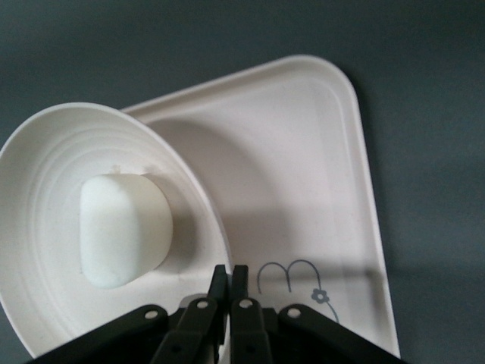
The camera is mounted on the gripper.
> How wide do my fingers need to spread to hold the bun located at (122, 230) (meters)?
0.051m
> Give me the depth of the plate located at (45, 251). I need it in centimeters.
21.5cm
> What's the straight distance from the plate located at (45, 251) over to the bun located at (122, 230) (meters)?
0.110m
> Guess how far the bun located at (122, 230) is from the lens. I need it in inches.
5.9in
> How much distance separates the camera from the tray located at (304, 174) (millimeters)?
174mm
